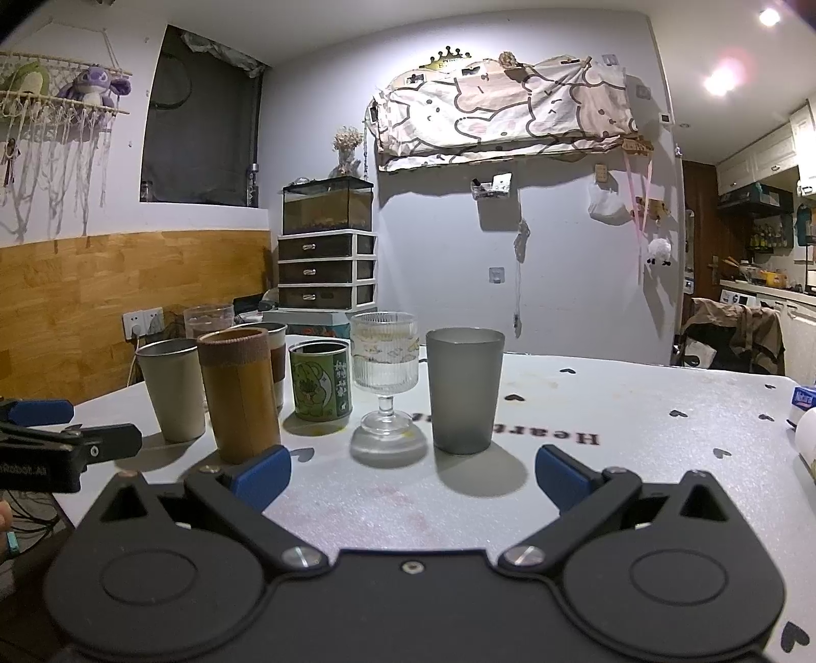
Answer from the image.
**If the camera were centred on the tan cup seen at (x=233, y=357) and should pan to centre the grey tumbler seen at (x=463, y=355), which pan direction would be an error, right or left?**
left

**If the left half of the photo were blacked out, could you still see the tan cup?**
no

